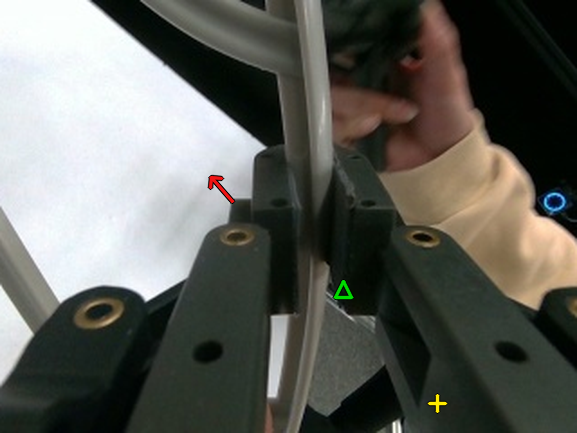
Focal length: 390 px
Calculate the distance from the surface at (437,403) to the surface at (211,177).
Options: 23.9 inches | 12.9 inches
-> 12.9 inches
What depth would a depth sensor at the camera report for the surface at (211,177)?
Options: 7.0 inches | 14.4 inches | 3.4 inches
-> 14.4 inches
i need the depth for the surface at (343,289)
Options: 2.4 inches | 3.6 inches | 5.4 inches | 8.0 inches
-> 3.6 inches
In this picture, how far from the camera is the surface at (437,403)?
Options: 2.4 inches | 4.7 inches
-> 2.4 inches
